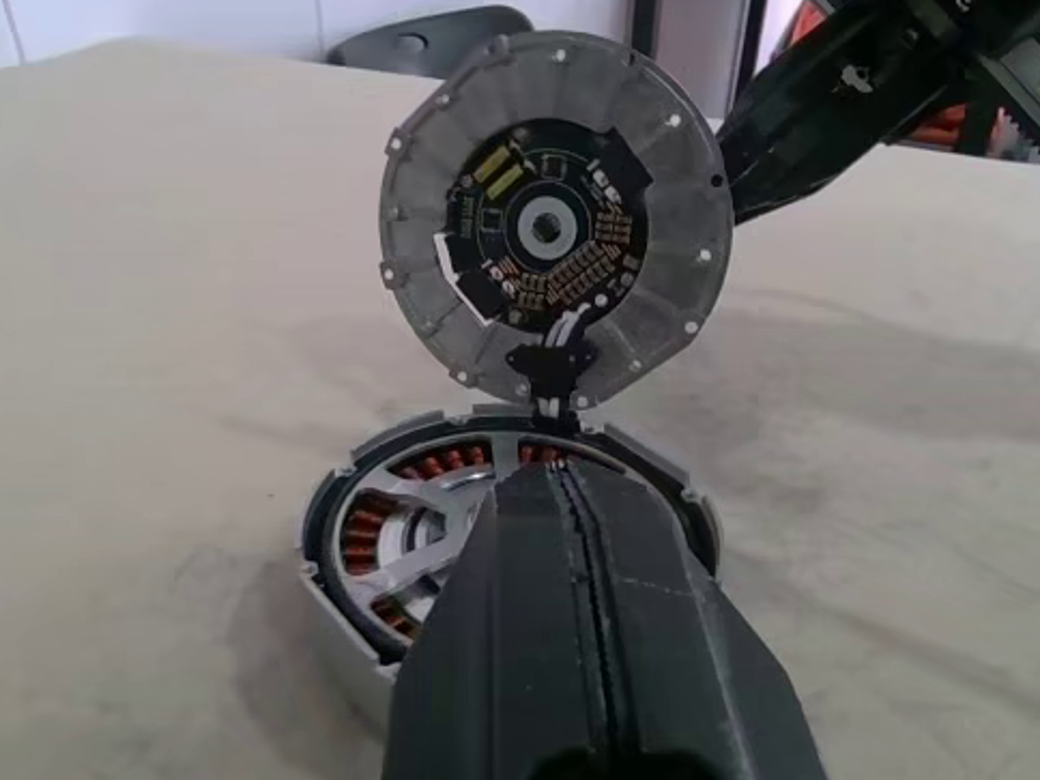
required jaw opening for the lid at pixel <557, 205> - 7.9 cm
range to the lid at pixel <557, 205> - 18.6 cm
